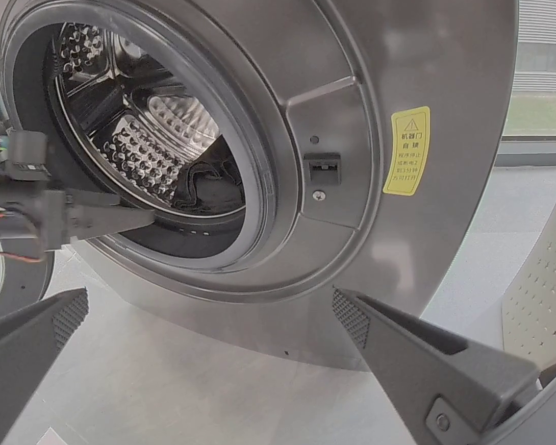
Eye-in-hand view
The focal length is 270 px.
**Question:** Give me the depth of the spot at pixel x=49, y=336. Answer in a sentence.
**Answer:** The picture puts the spot at pixel x=49, y=336 at a depth of 6.4 cm.

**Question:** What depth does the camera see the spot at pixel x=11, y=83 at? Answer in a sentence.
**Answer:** From the viewpoint of this photo, the spot at pixel x=11, y=83 is 15.1 cm away.

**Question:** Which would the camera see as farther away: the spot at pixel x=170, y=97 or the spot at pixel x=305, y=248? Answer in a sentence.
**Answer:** Of the spot at pixel x=170, y=97 and the spot at pixel x=305, y=248, the camera is farther from the spot at pixel x=170, y=97.

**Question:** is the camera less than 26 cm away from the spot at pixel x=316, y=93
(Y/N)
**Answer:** Y

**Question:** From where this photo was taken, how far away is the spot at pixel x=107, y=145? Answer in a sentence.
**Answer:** The camera depth at the spot at pixel x=107, y=145 is 45.5 cm.

